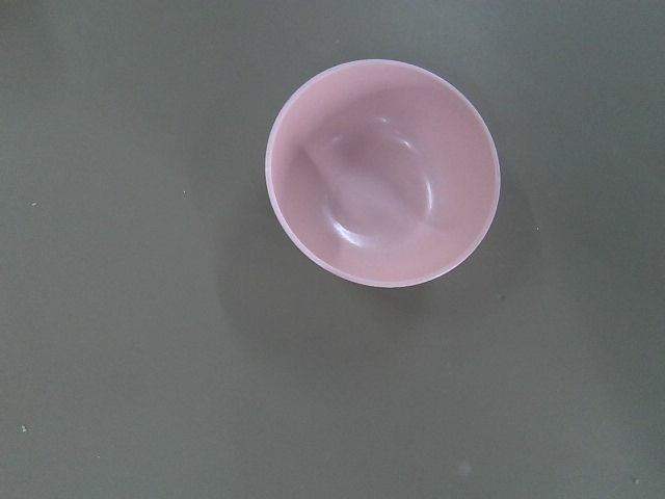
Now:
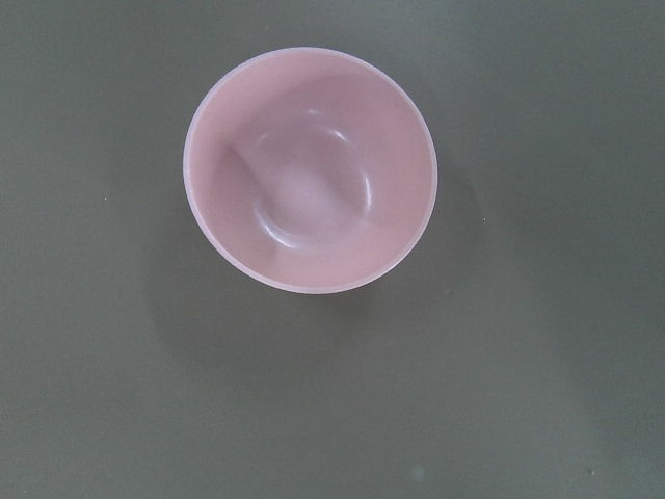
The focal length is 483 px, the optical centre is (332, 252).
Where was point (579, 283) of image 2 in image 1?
[628, 295]
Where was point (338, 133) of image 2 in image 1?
[403, 140]
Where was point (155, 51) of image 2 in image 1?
[236, 58]
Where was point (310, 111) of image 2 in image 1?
[377, 119]
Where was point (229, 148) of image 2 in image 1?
[302, 149]
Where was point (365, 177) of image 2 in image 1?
[427, 182]
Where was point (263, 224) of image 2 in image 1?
[330, 221]
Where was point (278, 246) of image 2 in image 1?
[344, 242]
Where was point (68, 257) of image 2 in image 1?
[150, 242]
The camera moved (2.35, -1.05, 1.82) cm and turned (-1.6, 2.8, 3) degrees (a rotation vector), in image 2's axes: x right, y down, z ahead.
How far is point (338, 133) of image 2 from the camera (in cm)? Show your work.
In image 1: (403, 140)
Lens distortion: small
Without the rotation = (403, 140) rotated by (1.6, -2.8, -3) degrees = (373, 123)
Shift in x = 373 − 338 = 35 px
Pixels from centre = 373 − 332 = 41 px
Depth = (focal length × move right − pixels from centre × move ahead) ÷ shift = (483 × 2.35 − 41 × 1.82) ÷ 35 = (1135.05 − 74.62) ÷ 35 = 1060.43 ÷ 35 = 30.3 cm
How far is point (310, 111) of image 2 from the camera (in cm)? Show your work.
In image 1: (377, 119)
Lens distortion: small
Without the rotation = (377, 119) rotated by (1.6, -2.8, -3) degrees = (346, 103)
Shift in x = 346 − 310 = 36 px
Pixels from centre = 346 − 332 = 14 px
Depth = (focal length × move right − pixels from centre × move ahead) ÷ shift = (483 × 2.35 − 14 × 1.82) ÷ 36 = (1135.05 − 25.48) ÷ 36 = 1109.57 ÷ 36 = 30.8 cm
